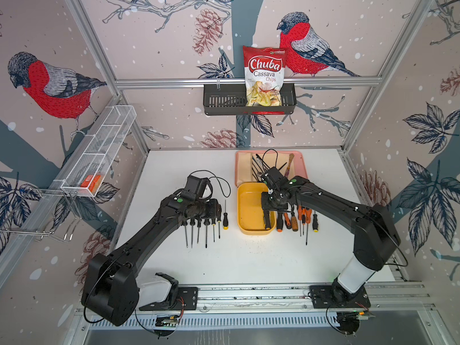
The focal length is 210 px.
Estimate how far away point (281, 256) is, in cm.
85.0
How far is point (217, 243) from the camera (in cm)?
88.6
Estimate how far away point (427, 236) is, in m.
0.76
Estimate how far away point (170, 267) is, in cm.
81.7
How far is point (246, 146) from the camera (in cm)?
126.9
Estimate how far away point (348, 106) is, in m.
1.10
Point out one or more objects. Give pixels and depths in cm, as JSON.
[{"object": "green black handle screwdriver", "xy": [206, 223], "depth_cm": 91.7}, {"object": "black ribbed handle screwdriver", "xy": [199, 225], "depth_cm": 92.1}, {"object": "large yellow black screwdriver", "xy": [219, 218], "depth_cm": 94.3}, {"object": "slim black yellow-capped screwdriver", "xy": [226, 227], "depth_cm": 90.7}, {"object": "amber handle black screwdriver", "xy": [294, 226], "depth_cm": 90.5}, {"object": "black yellow screwdriver in box", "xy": [213, 220], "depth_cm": 93.6}]
